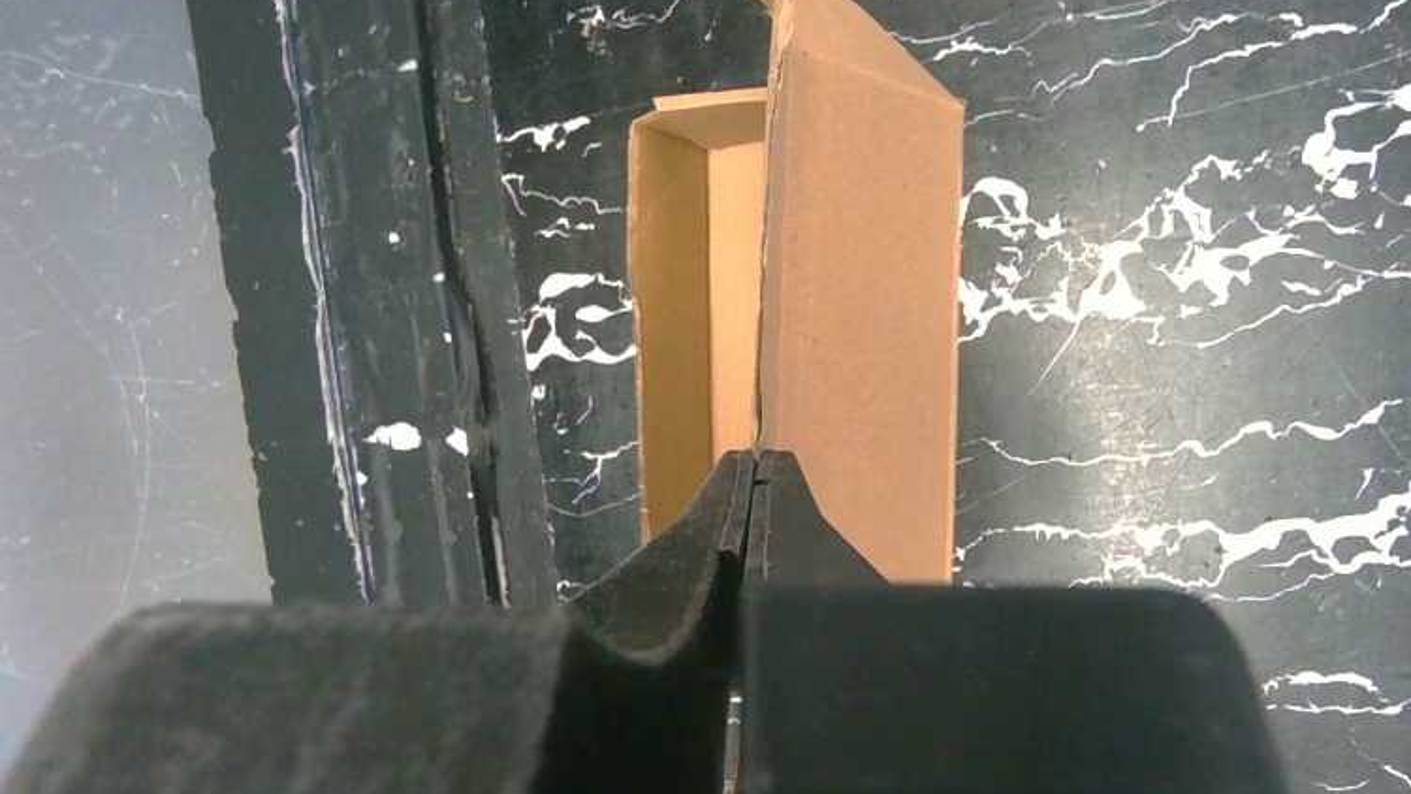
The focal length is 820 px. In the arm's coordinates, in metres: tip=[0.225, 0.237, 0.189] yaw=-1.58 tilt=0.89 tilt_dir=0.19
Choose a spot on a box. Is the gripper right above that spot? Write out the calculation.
Box: at (849, 204)
Spot straight below the gripper: (879, 417)
Gap right in the image ≈ 0.007 m, ignoring height (the point only appears left of the landing spot because of the viewpoint)
Gap up in the image ≈ 0.059 m
Image right, in the arm's axes = (cos(yaw), sin(yaw)) = (cos(-1.58), sin(-1.58)) = (-0.009, -1.000)
Image up, in the arm's axes = (-sin(yaw), cos(yaw)) = (1.000, -0.009)
Move = gap right × image right + gap up × image up = 0.007 × (-0.009, -1.000) + 0.059 × (1.000, -0.009) = (0.059, -0.008) m
New position = tip + move = (0.225, 0.237) + (0.059, -0.008) = (0.284, 0.229) m
Length of the move = √(0.059² + (-0.008)²) = 0.060 m
Lined up (within 0.02 m)? 0.060 ≥ 0.02, so no
